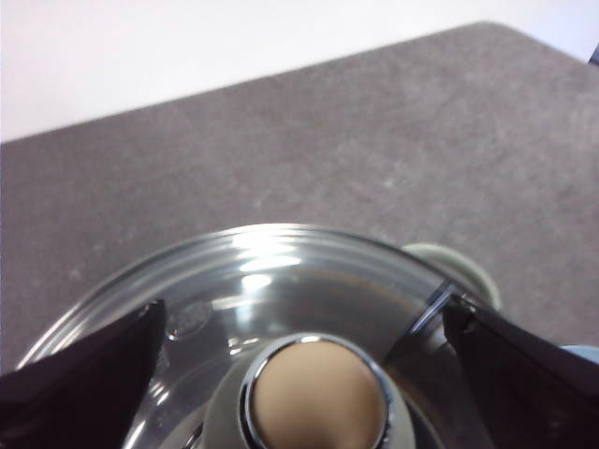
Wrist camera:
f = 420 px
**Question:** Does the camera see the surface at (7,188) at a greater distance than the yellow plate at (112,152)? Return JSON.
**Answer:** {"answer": null}

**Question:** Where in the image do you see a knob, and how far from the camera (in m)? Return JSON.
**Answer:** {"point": [317, 398], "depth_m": 0.131}

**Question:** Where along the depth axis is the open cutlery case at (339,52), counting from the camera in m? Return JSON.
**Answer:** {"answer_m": null}

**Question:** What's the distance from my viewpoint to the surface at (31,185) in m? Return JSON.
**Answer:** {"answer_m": 0.460}

